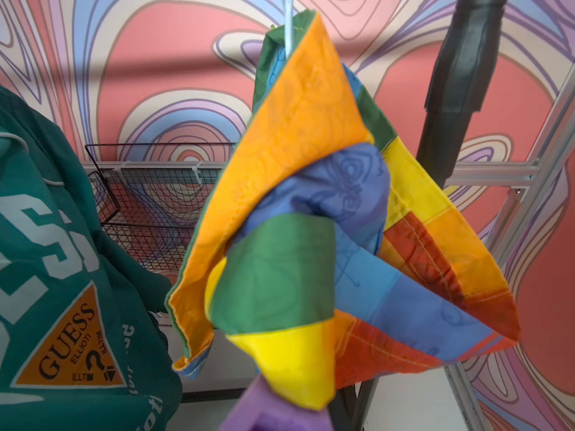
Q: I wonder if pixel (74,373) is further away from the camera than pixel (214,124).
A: nope
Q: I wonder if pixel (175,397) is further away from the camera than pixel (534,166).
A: nope
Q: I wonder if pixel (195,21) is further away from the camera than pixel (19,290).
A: yep
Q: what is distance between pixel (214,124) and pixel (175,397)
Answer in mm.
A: 435
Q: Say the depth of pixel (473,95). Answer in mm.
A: 138
